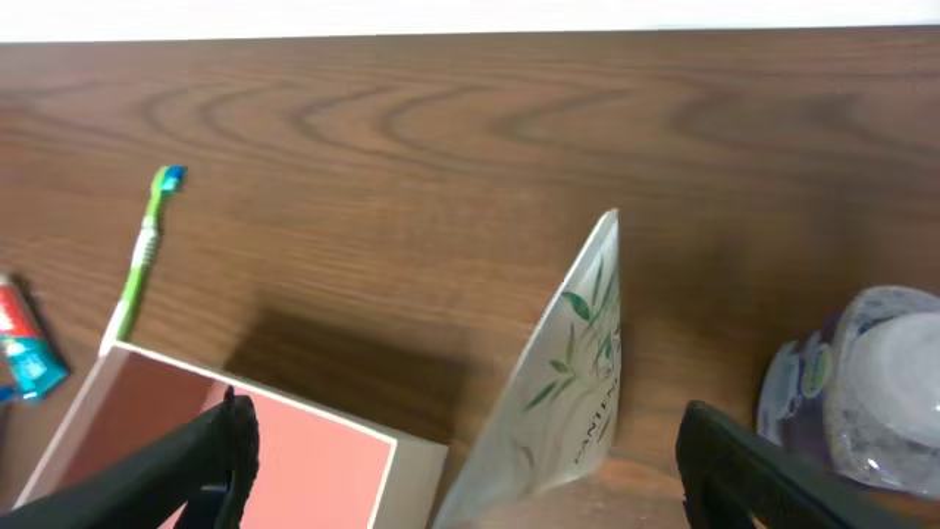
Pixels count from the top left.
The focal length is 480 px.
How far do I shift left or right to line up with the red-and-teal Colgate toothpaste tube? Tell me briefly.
Estimate: 34.6 cm to the left.
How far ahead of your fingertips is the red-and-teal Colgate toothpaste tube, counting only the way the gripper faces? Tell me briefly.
About 23.6 cm, forward only.
